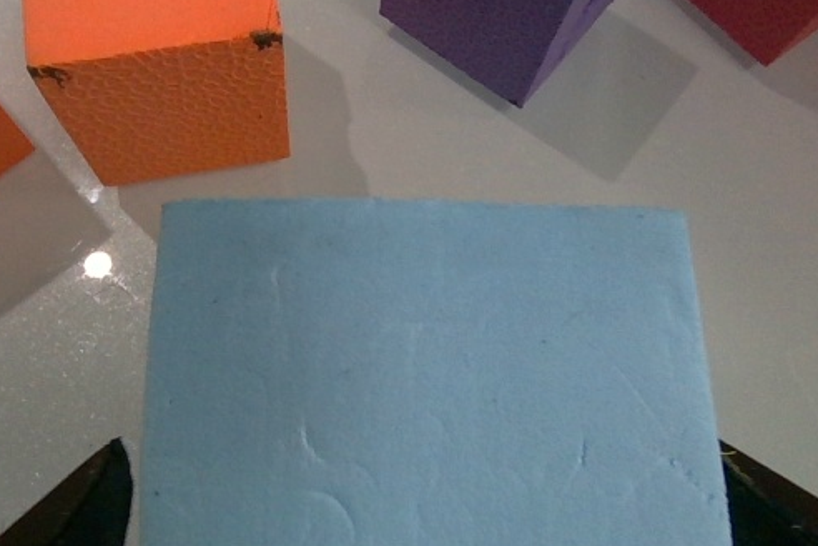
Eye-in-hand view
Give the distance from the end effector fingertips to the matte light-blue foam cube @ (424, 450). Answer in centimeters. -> about 3.4 centimetres
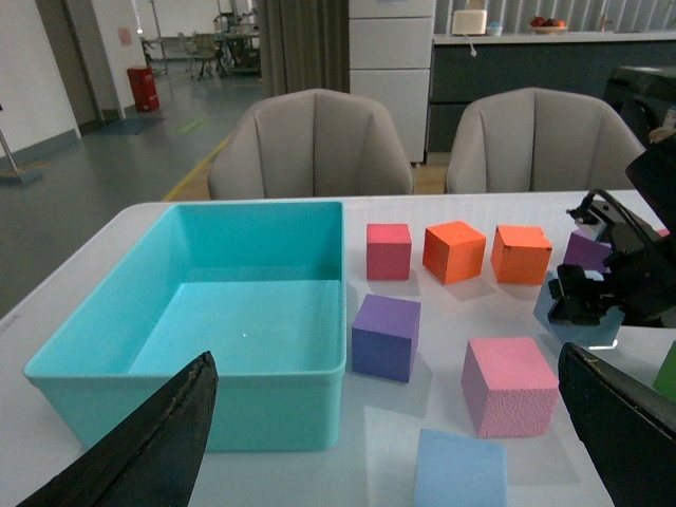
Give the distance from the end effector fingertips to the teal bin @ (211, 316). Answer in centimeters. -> about 44.7 centimetres
